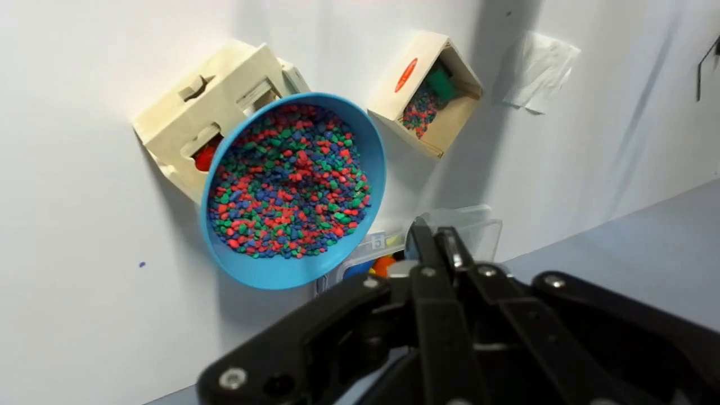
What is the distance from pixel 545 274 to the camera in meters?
0.125

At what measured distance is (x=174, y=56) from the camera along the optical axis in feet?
1.364

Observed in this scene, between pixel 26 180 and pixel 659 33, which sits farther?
pixel 659 33

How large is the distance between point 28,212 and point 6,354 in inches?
6.81

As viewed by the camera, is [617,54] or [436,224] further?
[617,54]

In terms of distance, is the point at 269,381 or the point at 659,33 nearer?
the point at 269,381

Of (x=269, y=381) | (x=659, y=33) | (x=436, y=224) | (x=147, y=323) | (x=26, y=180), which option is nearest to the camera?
(x=269, y=381)

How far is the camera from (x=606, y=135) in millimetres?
1077

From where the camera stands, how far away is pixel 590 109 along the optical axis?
37.96 inches

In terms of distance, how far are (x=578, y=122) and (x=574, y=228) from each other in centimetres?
40.1

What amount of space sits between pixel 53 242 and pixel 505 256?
0.934 meters

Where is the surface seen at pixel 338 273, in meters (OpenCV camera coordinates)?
(-0.038, 0.106, 0.642)

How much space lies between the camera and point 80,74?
0.378 metres

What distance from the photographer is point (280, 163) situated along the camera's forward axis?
0.358 meters

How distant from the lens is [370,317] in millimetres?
115

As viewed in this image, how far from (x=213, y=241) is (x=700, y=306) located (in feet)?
4.011

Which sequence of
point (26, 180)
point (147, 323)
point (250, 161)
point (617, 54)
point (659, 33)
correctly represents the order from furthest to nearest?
point (659, 33), point (617, 54), point (147, 323), point (26, 180), point (250, 161)

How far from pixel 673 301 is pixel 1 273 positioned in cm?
131.4

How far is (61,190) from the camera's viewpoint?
40.9 centimetres

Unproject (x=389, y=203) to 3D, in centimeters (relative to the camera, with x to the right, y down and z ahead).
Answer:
(4.5, -0.3, 70.5)

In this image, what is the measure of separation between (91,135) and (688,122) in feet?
5.577

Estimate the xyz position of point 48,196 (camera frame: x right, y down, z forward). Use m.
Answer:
(-0.309, -0.010, 0.404)

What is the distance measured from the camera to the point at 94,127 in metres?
0.402
